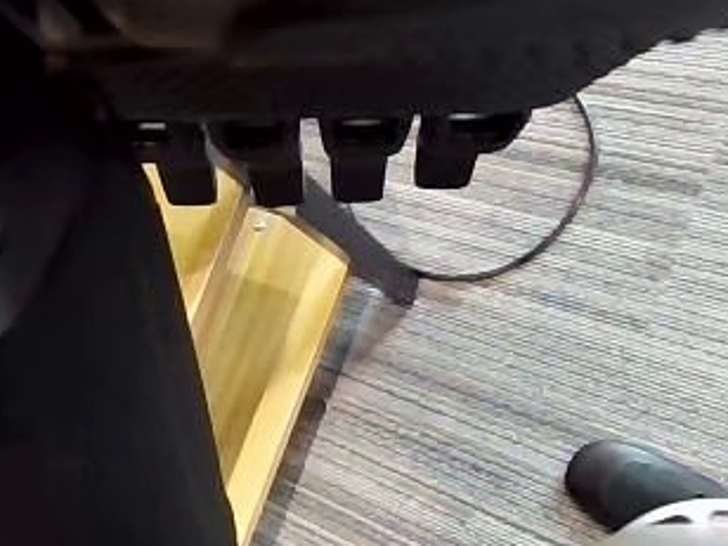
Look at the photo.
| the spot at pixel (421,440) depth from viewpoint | 60.3 centimeters |
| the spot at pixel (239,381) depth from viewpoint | 55.0 centimeters |
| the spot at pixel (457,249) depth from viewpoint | 63.3 centimeters |
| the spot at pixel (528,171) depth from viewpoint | 63.0 centimeters |
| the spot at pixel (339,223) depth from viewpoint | 47.6 centimeters |
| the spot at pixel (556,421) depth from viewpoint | 57.5 centimeters |
